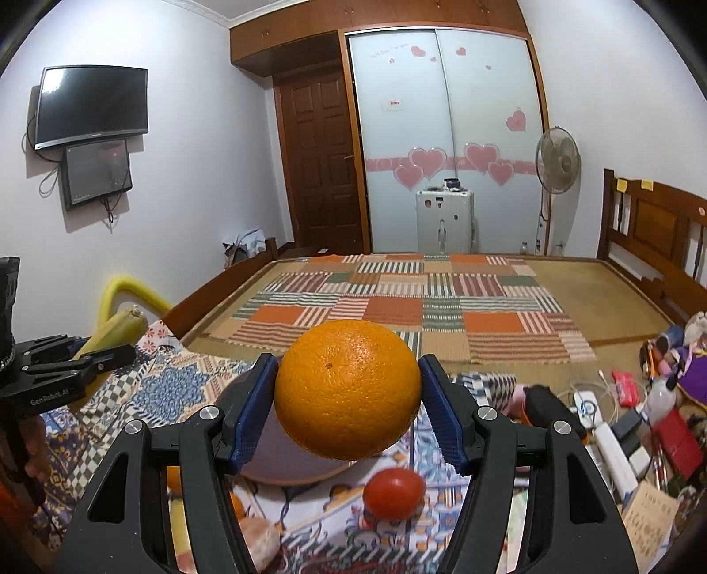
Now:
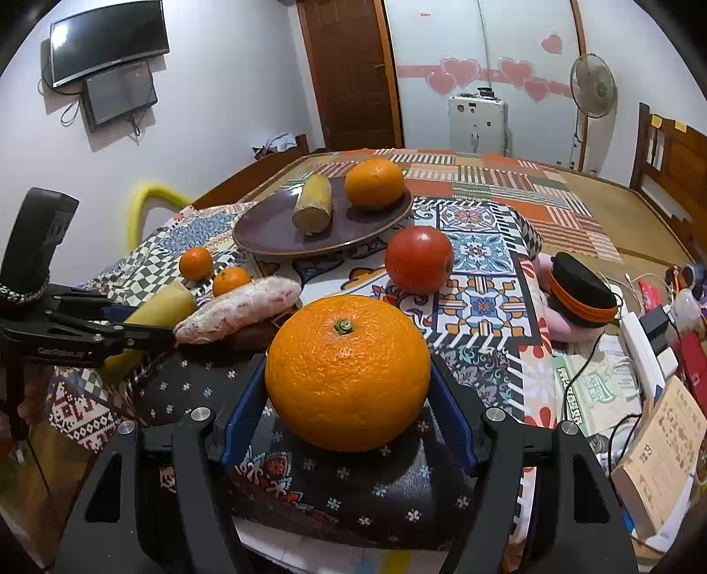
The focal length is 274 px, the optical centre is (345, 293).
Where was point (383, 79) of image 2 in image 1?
[352, 172]
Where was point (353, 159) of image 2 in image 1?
[321, 269]
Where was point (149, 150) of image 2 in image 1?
[122, 239]
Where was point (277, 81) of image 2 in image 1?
[250, 172]
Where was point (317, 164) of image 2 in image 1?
[286, 273]
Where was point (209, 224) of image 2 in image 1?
[181, 383]
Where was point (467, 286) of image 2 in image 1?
[437, 502]
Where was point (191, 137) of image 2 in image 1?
[164, 230]
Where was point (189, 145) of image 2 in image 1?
[161, 238]
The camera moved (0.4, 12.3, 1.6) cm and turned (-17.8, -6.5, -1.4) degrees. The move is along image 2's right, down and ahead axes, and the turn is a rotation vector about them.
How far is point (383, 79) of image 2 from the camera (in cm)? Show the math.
In image 1: (352, 172)
Lens distortion: too large to triangulate
Depth by eye ≈ 198.9 cm
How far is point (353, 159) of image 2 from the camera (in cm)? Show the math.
In image 1: (321, 269)
Lens distortion: too large to triangulate
Depth by eye ≈ 115.8 cm
